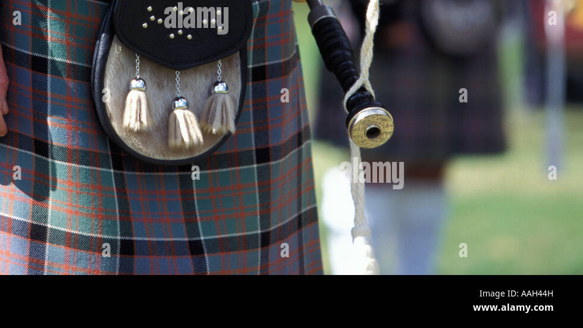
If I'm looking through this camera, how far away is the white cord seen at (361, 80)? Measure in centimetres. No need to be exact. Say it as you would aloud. One hundred sixty-two centimetres
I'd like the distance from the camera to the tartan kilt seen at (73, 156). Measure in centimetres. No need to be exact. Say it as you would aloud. One hundred fifty-four centimetres
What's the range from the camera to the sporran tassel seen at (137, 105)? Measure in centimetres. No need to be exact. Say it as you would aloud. One hundred fifty-three centimetres
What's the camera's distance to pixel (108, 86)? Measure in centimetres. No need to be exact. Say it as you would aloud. One hundred fifty-three centimetres
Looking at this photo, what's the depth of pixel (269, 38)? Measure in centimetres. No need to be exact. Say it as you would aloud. One hundred sixty-nine centimetres
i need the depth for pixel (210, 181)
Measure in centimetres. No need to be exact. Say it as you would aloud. One hundred sixty-two centimetres
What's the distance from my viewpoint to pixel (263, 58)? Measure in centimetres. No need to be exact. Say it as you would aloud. One hundred sixty-nine centimetres
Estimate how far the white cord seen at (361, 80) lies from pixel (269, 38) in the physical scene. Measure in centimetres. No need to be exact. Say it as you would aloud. Thirteen centimetres
